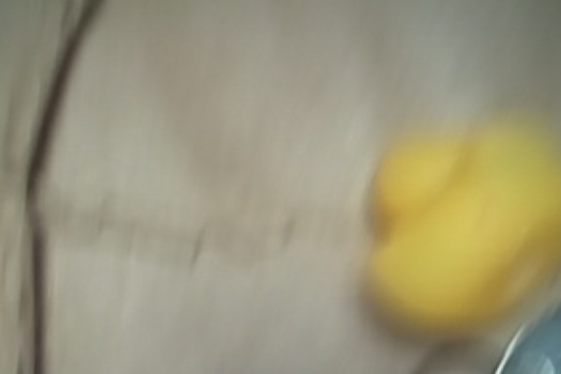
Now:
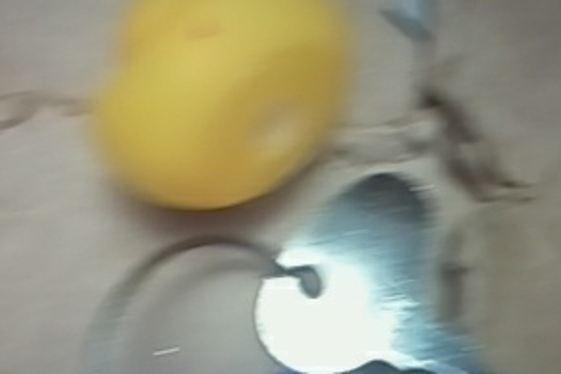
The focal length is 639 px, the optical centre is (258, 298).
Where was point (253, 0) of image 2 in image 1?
[514, 185]
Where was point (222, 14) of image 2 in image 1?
[489, 197]
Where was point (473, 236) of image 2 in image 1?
out of view
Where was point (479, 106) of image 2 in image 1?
out of view
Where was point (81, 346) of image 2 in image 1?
out of view
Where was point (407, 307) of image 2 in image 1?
out of view
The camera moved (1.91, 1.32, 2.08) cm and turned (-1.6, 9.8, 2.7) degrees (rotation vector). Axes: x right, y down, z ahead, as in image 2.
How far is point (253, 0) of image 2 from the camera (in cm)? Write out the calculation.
Match in image 1: (514, 185)
Lens distortion: small
Without the rotation = (514, 185) rotated by (1.6, -9.8, -2.7) degrees = (390, 164)
Disparity in y = 164 - 0 = 164 px
Pixels from centre = 164 - 298 = -134 px
Depth = (focal length * move down - pixels from centre * move ahead) / disparity = (639 * 1.32 - (-134) * 2.08) / 164 = (843.48 - (-278.72)) / 164 = 1122.2 / 164 = 6.8 cm
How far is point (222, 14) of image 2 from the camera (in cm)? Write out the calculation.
Match in image 1: (489, 197)
Lens distortion: small
Without the rotation = (489, 197) rotated by (1.6, -9.8, -2.7) degrees = (367, 176)
Disparity in y = 176 - 14 = 162 px
Pixels from centre = 176 - 298 = -122 px
Depth = (focal length * move down - pixels from centre * move ahead) / disparity = (639 * 1.32 - (-122) * 2.08) / 162 = (843.48 - (-253.76)) / 162 = 1097.24 / 162 = 6.8 cm
